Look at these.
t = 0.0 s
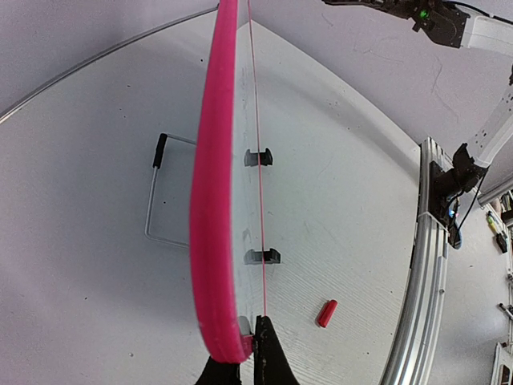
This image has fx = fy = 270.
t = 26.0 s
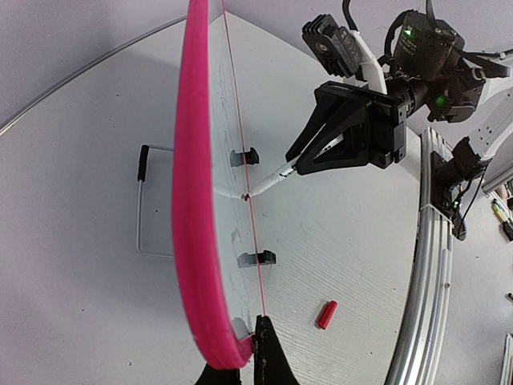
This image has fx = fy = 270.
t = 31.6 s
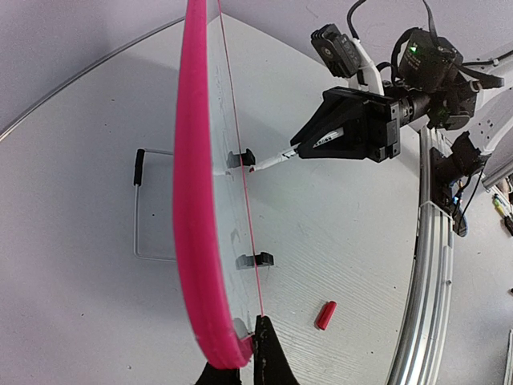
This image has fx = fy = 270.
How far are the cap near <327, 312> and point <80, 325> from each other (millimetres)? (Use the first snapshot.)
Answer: As the crow flies, the cap near <327, 312> to point <80, 325> is 308 millimeters.
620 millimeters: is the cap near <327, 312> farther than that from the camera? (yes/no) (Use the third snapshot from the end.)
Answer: No.
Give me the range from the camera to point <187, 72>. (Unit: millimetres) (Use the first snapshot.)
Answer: Seen from the camera, point <187, 72> lies at a depth of 478 millimeters.
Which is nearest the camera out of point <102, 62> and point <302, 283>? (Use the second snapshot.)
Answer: Of point <102, 62> and point <302, 283>, the one in front from the camera's view is point <302, 283>.
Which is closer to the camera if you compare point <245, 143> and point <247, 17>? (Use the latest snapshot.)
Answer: In the comparison between point <245, 143> and point <247, 17>, the closer to the camera is point <245, 143>.
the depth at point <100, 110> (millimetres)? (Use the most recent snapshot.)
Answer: In camera coordinates, point <100, 110> has a depth of 389 millimeters.
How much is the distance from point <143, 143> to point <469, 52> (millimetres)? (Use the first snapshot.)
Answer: Point <143, 143> and point <469, 52> are 767 millimeters apart.
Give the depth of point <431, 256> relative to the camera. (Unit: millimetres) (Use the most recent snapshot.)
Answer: Judging by eye, point <431, 256> is 434 millimeters from the camera.
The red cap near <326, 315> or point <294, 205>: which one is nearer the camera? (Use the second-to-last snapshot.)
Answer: In the comparison between the red cap near <326, 315> and point <294, 205>, the closer to the camera is the red cap near <326, 315>.
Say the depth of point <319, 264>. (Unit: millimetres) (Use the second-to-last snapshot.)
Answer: Point <319, 264> lies at roughly 372 millimeters from the camera.
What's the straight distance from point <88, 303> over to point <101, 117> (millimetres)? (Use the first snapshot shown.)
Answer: The distance from point <88, 303> to point <101, 117> is 265 millimeters.
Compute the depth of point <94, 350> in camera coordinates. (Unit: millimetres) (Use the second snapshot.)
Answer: Point <94, 350> sits 231 millimeters from the camera.
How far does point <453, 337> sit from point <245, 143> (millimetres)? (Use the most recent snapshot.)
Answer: Point <453, 337> lies at a distance from point <245, 143> of about 529 millimeters.
